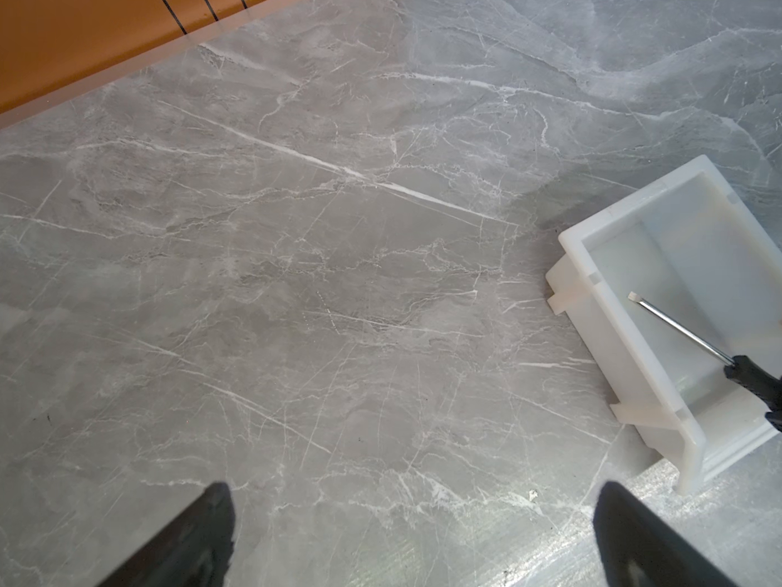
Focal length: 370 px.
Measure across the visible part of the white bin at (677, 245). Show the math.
Actual span ≈ 18.0 cm
Edges: (620, 200), (763, 441)
Apparent span = √((763 − 620)² + (441 − 200)²) = 280 px
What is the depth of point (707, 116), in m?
0.359
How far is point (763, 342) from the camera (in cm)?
27.3
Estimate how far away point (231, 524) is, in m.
0.092
